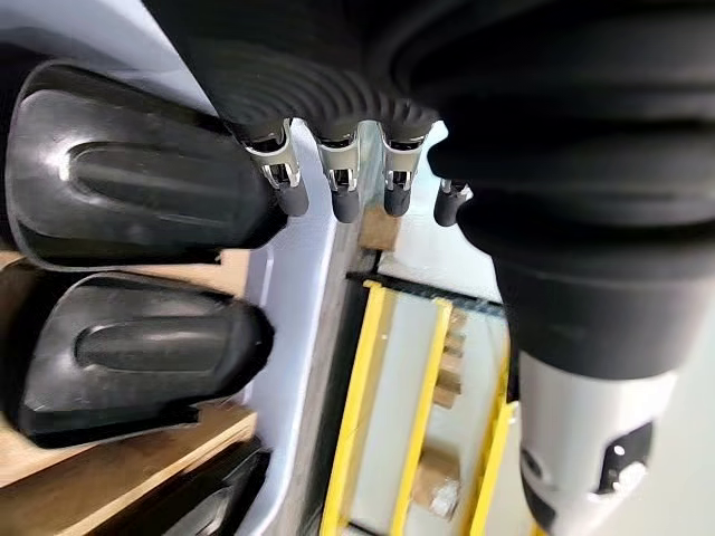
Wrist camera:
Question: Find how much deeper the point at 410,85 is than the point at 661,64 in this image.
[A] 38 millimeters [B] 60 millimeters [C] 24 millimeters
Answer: C

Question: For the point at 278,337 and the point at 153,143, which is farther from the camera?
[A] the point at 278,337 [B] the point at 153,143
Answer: A

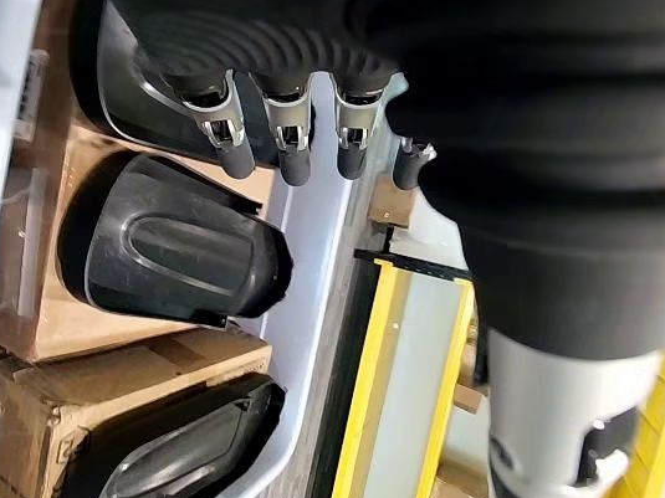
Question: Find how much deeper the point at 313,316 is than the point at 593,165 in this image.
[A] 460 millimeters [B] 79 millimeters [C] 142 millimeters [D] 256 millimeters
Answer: A

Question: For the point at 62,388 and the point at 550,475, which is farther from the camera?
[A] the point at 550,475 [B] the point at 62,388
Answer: B

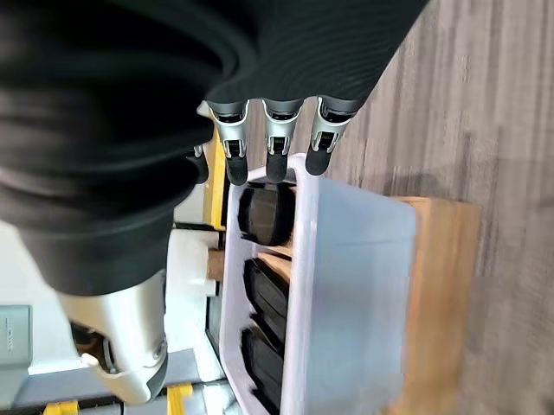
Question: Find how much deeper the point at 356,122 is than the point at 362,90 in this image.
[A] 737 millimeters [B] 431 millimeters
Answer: A

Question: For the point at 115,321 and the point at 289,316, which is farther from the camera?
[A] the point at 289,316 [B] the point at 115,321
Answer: A

